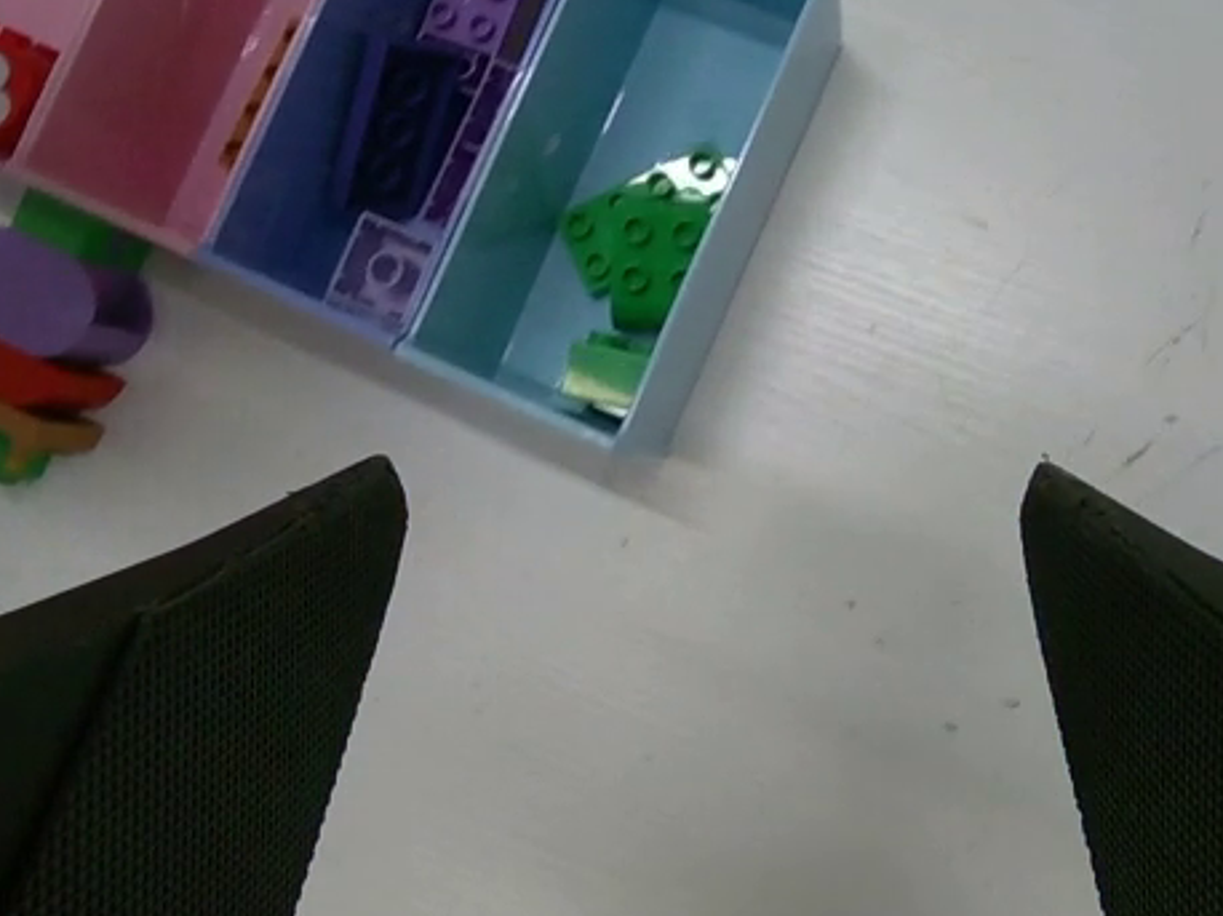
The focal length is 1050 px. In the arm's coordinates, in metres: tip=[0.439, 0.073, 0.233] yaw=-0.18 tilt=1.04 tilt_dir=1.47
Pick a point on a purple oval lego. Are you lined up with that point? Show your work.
Purple oval lego: pixel (54, 308)
Where the gripper would land if it went straight down: (814, 513)
Offset right in the picture ≈ -0.272 m
Offset up in the picture ≈ 0.069 m
Picture right, in the arm's axes = (cos(yaw), sin(yaw)) = (cos(-0.18), sin(-0.18)) = (0.984, -0.179)
Picture up, in the arm's axes = (-sin(yaw), cos(yaw)) = (0.179, 0.984)
Move = offset right × picture right + offset up × picture up = -0.272 × (0.984, -0.179) + 0.069 × (0.179, 0.984) = (-0.255, 0.117) m
New position = tip + move = (0.439, 0.073) + (-0.255, 0.117) = (0.184, 0.190) m
Length of the move = √((-0.255)² + 0.117²) = 0.281 m
Lined up (within 0.02 m)? 0.281 ≥ 0.02, so no
